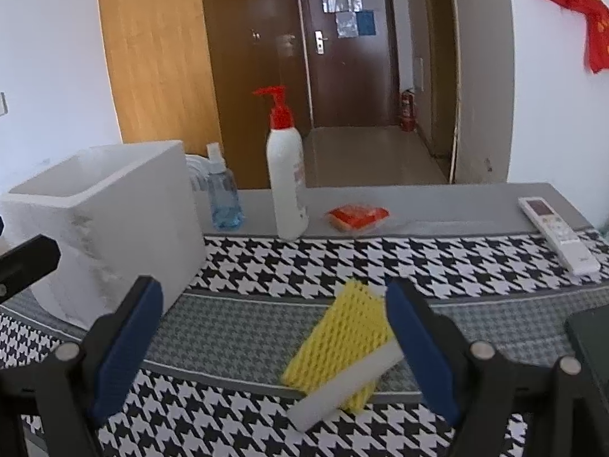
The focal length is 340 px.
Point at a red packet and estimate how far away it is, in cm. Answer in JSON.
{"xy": [357, 215], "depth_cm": 44.6}
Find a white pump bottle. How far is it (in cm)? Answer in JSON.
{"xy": [287, 172], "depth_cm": 41.9}
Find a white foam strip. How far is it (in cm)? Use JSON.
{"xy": [346, 388], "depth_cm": 21.7}
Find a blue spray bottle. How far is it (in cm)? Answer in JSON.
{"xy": [224, 198], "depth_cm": 48.9}
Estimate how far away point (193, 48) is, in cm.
140.2
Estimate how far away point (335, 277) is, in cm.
37.2
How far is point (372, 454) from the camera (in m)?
0.18
